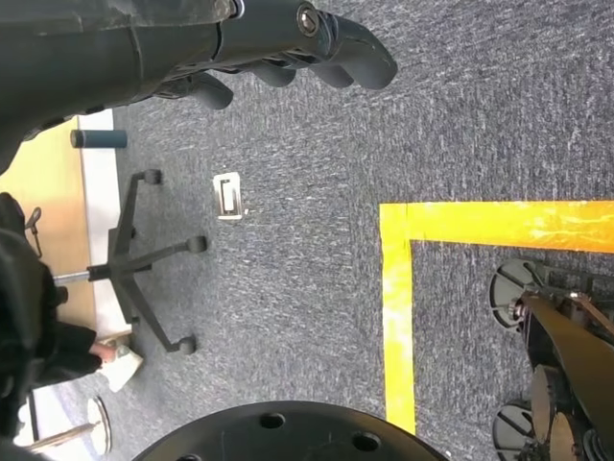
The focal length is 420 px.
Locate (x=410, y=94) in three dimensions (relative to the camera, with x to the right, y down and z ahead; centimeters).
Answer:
(18.8, -25.0, 77.5)

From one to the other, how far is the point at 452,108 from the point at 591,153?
0.222 meters

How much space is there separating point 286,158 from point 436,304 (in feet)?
1.626

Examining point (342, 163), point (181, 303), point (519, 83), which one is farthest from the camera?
point (181, 303)

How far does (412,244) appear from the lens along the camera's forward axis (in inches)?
31.97

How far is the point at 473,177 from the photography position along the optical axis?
710mm

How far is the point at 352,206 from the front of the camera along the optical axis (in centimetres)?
90.7

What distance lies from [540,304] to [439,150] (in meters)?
0.324

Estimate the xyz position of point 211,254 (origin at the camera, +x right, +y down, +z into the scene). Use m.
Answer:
(-0.311, 0.079, 1.335)

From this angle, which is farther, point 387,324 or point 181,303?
point 181,303

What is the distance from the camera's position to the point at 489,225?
70.0 centimetres

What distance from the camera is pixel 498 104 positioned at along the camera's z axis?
0.668 metres

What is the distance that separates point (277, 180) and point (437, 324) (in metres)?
0.517

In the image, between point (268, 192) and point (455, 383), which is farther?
point (268, 192)

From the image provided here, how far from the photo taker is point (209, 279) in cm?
136.8

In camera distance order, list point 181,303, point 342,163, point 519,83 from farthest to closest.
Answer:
1. point 181,303
2. point 342,163
3. point 519,83

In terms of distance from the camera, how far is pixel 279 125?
3.390 ft

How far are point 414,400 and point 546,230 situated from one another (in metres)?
0.425

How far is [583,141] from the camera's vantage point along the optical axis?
0.592 m

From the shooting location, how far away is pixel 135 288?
164.4cm

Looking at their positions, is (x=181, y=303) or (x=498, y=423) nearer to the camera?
(x=498, y=423)

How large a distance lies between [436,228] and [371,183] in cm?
16.4

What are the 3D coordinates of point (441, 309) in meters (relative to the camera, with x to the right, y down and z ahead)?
(0.250, 0.148, 0.786)
